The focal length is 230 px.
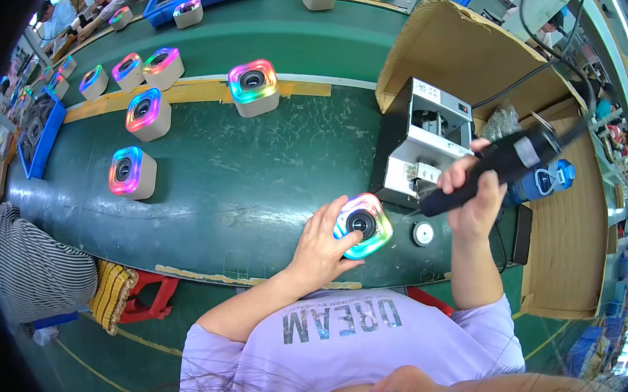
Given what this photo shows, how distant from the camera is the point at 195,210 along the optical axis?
38.8 centimetres

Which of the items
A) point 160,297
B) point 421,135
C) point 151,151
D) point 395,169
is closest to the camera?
point 421,135

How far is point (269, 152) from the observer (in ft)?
1.386

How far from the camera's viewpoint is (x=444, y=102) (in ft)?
1.011

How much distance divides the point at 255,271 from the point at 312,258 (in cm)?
12.4

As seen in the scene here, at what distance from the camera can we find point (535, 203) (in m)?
0.441

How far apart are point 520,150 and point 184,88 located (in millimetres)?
611

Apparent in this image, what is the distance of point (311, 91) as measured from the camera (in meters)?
0.450

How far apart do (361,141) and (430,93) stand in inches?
6.82

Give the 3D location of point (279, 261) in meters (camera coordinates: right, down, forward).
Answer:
(-0.061, 0.113, 0.385)

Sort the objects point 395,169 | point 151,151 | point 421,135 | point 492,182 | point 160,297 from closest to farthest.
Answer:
point 492,182
point 421,135
point 395,169
point 151,151
point 160,297

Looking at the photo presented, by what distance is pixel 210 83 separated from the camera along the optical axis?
1.450ft

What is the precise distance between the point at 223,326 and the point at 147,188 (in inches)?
12.10

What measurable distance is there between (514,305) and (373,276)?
471mm

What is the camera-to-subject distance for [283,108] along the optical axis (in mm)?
442

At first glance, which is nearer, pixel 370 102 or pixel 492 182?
pixel 492 182

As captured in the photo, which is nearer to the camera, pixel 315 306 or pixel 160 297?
pixel 315 306

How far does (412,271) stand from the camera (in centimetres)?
39.7

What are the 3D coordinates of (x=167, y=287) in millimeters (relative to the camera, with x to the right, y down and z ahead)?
(-692, 421, 841)

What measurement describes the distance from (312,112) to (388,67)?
0.582ft

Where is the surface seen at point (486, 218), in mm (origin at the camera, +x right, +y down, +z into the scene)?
(182, 25, 191)

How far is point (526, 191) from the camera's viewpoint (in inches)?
13.88

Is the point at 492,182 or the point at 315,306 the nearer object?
the point at 492,182
